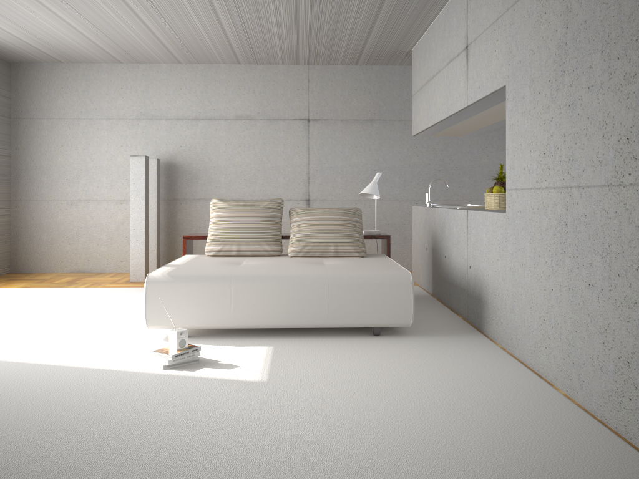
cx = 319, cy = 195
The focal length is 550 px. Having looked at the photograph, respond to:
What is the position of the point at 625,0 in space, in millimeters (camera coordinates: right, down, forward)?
(1431, -913, 2580)

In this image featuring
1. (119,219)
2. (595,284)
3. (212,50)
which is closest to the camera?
(595,284)

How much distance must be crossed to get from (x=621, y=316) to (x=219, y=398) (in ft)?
6.98

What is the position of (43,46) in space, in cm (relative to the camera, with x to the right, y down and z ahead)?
(-368, -199, 735)

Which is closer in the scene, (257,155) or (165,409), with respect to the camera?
(165,409)

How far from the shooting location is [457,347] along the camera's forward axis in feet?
13.6

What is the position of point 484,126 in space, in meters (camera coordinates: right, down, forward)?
(1.93, -0.81, 6.44)

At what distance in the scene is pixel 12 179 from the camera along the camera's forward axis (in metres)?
8.24

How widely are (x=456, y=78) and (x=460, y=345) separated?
2596 mm

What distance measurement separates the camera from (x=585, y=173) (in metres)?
2.95

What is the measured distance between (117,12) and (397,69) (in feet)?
13.7

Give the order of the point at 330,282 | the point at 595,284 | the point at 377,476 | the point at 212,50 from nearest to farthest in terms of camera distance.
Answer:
1. the point at 377,476
2. the point at 595,284
3. the point at 330,282
4. the point at 212,50

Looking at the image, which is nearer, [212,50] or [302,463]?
[302,463]

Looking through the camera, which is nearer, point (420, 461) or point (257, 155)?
point (420, 461)

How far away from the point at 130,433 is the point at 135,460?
0.96 feet

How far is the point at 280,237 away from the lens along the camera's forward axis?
5766 millimetres

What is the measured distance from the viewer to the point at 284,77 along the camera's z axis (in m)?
8.37

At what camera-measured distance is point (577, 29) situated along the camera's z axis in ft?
9.93

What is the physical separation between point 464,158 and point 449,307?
3423 millimetres

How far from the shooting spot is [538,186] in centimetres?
352

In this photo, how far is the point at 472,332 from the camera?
4618 mm

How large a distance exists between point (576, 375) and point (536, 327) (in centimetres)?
53

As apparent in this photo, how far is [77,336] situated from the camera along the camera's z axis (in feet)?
14.7
